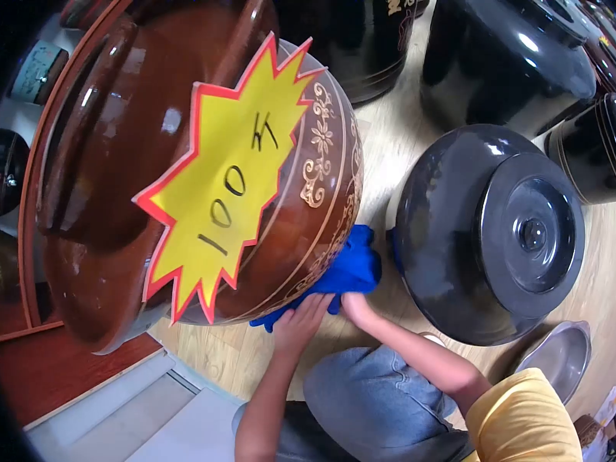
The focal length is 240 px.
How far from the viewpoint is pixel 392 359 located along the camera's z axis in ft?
1.008

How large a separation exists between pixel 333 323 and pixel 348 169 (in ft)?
1.393

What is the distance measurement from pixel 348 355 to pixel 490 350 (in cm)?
47.2

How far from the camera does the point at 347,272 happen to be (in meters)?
0.330

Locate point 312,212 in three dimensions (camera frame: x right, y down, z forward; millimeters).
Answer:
(4, -16, 209)

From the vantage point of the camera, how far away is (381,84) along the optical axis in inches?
18.66

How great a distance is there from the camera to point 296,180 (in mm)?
188

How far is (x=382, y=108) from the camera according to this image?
1.732ft

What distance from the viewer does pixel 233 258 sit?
5.58 inches

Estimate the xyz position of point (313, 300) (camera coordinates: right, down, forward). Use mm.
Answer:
(7, 100, 332)

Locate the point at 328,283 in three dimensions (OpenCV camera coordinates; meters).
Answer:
(0.029, 0.074, 0.326)

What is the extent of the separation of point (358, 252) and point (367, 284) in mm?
49

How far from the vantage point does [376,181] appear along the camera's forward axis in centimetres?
53.3

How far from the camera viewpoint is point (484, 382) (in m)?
0.217

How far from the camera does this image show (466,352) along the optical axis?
1.505ft
